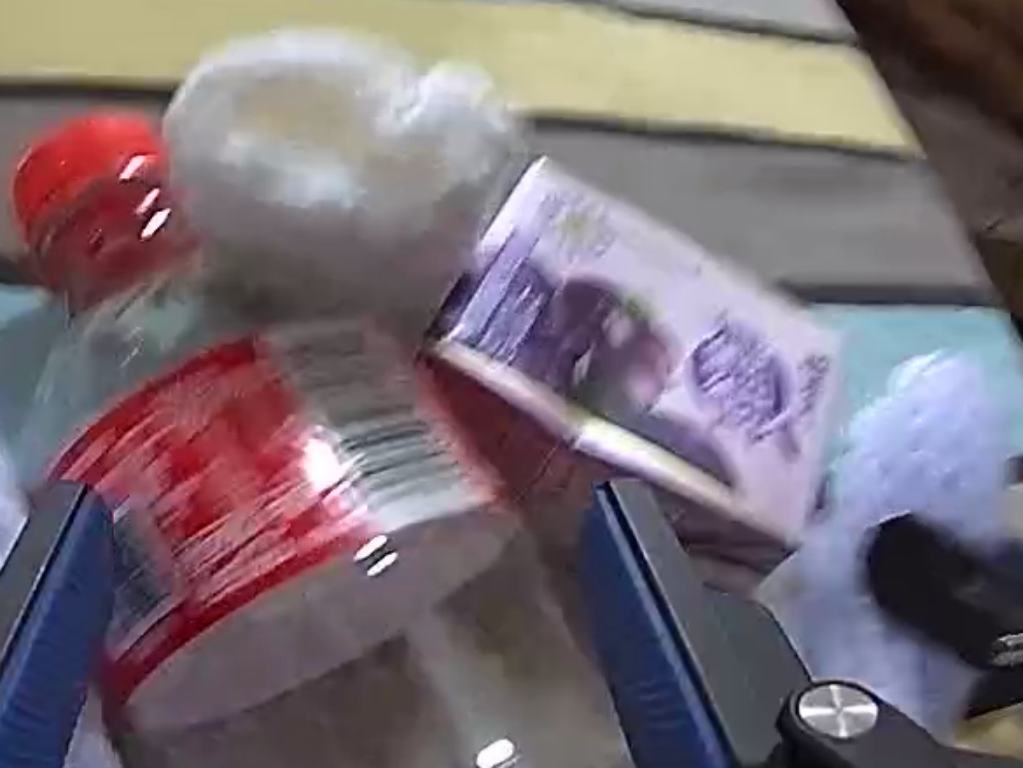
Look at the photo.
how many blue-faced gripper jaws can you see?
two
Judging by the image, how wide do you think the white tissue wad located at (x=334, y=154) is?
approximately 40 mm
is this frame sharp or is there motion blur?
noticeable motion blur
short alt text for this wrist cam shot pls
Gripper over a clear bottle and purple box
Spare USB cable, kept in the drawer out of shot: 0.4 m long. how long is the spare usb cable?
0.4 m
